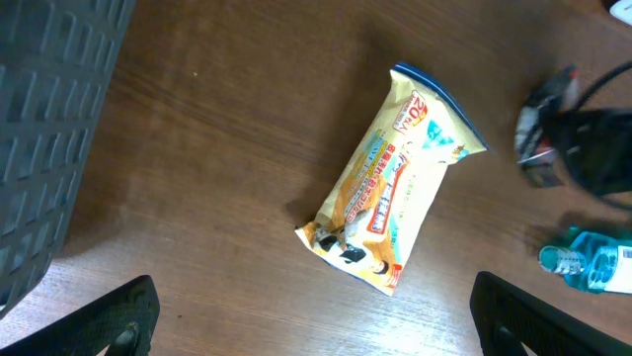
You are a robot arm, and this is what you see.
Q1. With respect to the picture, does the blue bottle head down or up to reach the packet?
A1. up

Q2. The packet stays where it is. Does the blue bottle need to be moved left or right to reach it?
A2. left

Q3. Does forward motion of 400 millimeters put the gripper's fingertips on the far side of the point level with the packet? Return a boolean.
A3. true

